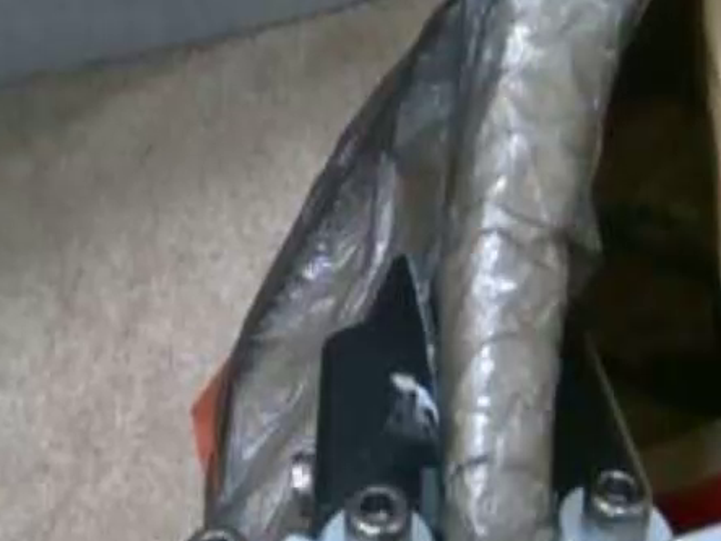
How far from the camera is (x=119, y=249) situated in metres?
0.461

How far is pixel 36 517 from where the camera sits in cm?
41.3

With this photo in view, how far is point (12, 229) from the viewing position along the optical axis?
1.517 feet

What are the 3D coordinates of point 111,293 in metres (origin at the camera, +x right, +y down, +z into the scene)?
(-0.144, 0.010, 0.453)

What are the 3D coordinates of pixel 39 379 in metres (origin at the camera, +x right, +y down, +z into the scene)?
(-0.180, 0.046, 0.437)

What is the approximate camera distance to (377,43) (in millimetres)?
507

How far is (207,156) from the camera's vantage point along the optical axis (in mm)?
478

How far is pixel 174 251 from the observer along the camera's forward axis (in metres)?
0.462

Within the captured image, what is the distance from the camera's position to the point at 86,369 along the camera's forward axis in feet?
1.443

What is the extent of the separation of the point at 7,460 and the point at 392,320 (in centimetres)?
36.4

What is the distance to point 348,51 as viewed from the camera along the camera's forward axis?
0.504 m

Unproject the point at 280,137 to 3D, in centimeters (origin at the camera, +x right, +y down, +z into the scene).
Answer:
(-4.9, -6.0, 48.4)

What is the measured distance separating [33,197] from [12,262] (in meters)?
0.033

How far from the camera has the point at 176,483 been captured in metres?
0.423
